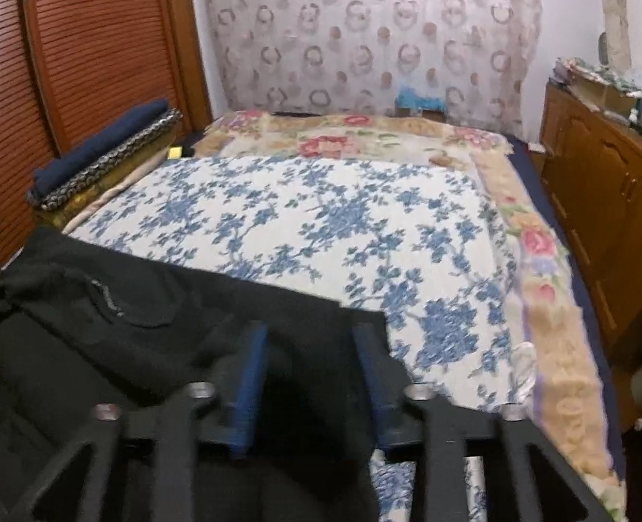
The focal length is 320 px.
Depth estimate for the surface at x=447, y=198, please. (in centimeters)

around 36.3 cm

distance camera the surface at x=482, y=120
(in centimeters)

around 174.6 cm

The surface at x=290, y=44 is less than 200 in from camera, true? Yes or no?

yes

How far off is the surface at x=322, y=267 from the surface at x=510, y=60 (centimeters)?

around 206.1 cm

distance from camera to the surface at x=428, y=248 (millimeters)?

around 300 mm

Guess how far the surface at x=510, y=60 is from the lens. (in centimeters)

around 143.0 cm

